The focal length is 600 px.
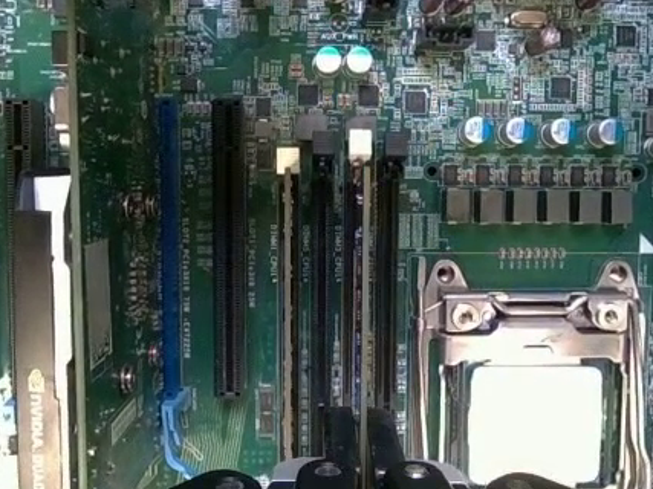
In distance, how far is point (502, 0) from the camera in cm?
18.7

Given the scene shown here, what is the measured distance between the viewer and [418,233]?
190 mm

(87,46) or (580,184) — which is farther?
(580,184)

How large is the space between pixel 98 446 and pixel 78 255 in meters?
0.041

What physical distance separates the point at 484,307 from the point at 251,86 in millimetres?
99

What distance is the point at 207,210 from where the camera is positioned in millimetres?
186

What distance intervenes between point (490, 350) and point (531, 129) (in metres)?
0.071

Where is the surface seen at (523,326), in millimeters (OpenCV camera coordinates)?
(61, 26, 189)

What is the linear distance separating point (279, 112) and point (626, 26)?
0.367 feet

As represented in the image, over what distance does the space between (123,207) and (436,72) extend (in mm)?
104

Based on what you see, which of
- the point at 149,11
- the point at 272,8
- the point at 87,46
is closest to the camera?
the point at 87,46

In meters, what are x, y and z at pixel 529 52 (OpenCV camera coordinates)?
(0.063, -0.060, 0.187)

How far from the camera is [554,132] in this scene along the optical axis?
7.19 inches

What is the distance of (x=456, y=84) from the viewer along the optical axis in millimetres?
187

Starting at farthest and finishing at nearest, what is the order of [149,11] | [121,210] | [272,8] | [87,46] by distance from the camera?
[272,8], [149,11], [121,210], [87,46]

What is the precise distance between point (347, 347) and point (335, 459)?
2.76 inches

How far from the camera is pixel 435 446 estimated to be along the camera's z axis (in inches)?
7.52

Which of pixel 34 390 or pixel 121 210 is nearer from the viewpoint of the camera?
pixel 34 390

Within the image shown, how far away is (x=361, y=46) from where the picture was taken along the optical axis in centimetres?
17.6

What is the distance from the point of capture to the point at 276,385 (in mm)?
191

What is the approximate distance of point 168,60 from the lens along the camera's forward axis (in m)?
0.183

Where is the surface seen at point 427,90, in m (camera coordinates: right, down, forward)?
(0.031, -0.048, 0.187)

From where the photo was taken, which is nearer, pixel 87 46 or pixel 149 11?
pixel 87 46
